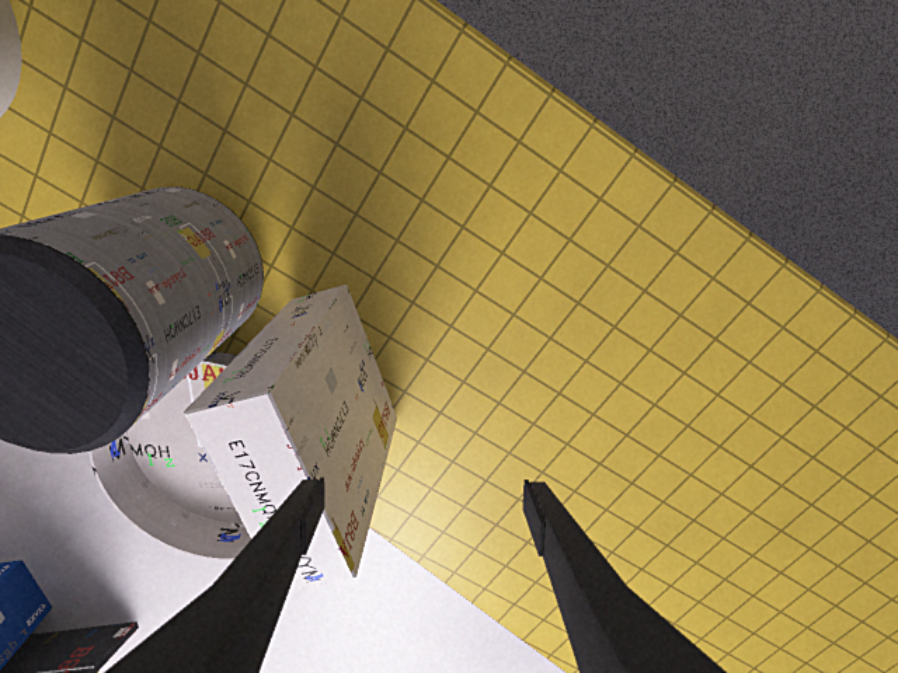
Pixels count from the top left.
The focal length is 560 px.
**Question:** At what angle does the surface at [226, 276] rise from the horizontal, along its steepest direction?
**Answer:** 90°

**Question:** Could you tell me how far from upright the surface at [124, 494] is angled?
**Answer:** 15°

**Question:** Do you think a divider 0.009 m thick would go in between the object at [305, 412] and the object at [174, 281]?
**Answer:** Yep

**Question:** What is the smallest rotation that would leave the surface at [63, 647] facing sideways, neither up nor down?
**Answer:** 13°

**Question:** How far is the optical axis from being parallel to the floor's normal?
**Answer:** 23°

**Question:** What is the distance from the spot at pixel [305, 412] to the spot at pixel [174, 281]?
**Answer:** 0.064 m

